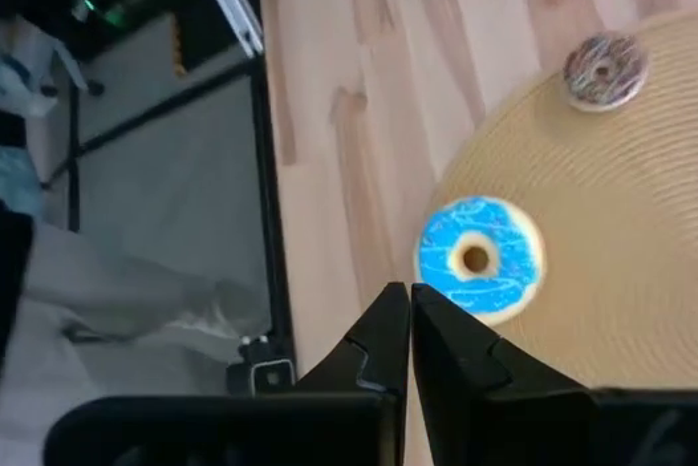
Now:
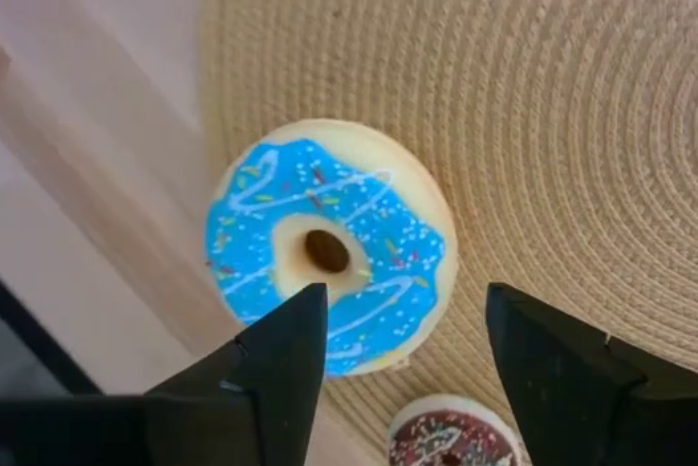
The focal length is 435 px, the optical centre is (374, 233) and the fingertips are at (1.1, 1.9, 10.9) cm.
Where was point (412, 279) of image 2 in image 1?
[515, 283]
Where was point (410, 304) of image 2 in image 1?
[508, 293]
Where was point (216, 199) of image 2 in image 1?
[444, 209]
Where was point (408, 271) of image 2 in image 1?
[515, 278]
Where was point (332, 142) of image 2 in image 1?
[510, 211]
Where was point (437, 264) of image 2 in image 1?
[529, 283]
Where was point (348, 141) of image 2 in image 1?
[517, 214]
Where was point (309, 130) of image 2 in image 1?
[502, 202]
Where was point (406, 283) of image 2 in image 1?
[512, 283]
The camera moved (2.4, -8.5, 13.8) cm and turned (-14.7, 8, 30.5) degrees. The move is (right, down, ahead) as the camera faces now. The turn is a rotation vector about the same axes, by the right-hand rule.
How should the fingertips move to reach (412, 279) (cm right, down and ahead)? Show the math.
In image 1: (515, 283)
Lens distortion: small
With the camera's turn undone = (515, 283) rotated by (14.7, -8, -30.5) degrees = (432, 114)
Shift in y = 114 - 279 = -165 px
Pixels from centre = 114 - 233 = -119 px
Depth = (focal length × move down - pixels from centre × move ahead) / shift = (435 × (-8.5) - (-119) × 13.8) / (-165) = (-3697.5 - (-1642.2)) / (-165) = -2055.3 / (-165) = 12.5 cm
Right of the camera = (x - centre x) × depth / focal length = (412 - 374) × 12.5 / 435 = 1.1 cm
Down from the camera = (y - centre y) × depth / focal length = (279 - 233) × 12.5 / 435 = 1.3 cm
Offset = (right, down, depth) - fingertips = (1.1, 1.3, 12.5) - (1.1, 1.9, 10.9) = (0.0, -0.6, 1.6) cm
Would the fingertips close on that exact spot? no
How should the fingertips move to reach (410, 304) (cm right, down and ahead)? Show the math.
In image 1: (508, 293)
Lens distortion: small
With the camera's turn undone = (508, 293) rotated by (14.7, -8, -30.5) degrees = (430, 126)
Shift in y = 126 - 304 = -178 px
Pixels from centre = 126 - 233 = -107 px
Depth = (focal length × move down - pixels from centre × move ahead) / shift = (435 × (-8.5) - (-107) × 13.8) / (-178) = (-3697.5 - (-1476.6)) / (-178) = -2220.9 / (-178) = 12.5 cm
Right of the camera = (x - centre x) × depth / focal length = (410 - 374) × 12.5 / 435 = 1.0 cm
Down from the camera = (y - centre y) × depth / focal length = (304 - 233) × 12.5 / 435 = 2.0 cm
Offset = (right, down, depth) - fingertips = (1.0, 2.0, 12.5) - (1.1, 1.9, 10.9) = (-0.1, 0.1, 1.6) cm
Would the fingertips close on that exact spot? maybe
